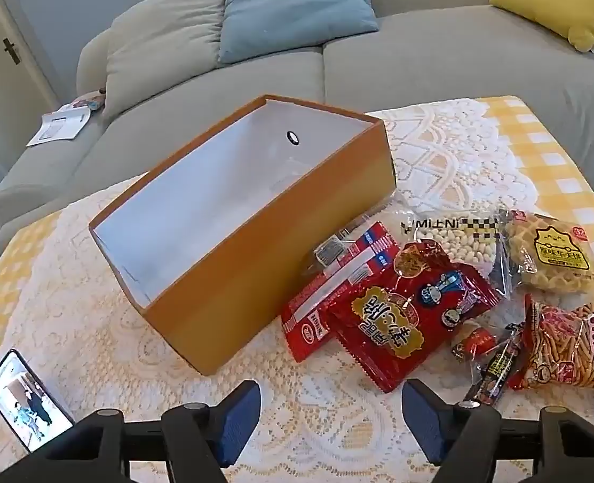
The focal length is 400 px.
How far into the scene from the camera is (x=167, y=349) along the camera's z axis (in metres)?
0.417

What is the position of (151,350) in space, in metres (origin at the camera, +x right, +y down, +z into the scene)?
(-0.169, 0.120, 0.424)

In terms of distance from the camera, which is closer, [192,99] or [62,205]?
[62,205]

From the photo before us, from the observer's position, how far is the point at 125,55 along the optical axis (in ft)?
3.587

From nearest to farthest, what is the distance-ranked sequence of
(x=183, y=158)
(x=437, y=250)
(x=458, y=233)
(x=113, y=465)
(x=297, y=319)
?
(x=113, y=465), (x=437, y=250), (x=458, y=233), (x=297, y=319), (x=183, y=158)

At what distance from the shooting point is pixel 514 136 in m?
0.495

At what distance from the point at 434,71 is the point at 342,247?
19.98 inches

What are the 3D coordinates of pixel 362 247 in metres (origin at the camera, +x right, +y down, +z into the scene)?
(0.058, 0.005, 0.351)

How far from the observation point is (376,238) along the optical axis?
34.7 cm

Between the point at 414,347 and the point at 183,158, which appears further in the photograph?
the point at 183,158

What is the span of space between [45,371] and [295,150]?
1.572 feet

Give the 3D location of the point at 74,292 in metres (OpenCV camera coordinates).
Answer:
(-0.356, 0.070, 0.560)

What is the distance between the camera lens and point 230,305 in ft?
1.155

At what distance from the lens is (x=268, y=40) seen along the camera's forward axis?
0.970 m

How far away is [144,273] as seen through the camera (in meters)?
0.513

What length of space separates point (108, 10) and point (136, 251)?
1400 mm

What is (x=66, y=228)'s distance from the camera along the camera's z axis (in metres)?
0.720

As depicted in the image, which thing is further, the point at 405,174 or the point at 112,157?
the point at 112,157

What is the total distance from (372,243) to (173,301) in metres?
0.176

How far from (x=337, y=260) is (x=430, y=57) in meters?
0.590

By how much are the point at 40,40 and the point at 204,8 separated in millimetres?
970

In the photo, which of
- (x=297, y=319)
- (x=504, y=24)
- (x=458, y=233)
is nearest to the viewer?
(x=458, y=233)

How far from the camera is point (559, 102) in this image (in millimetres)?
602
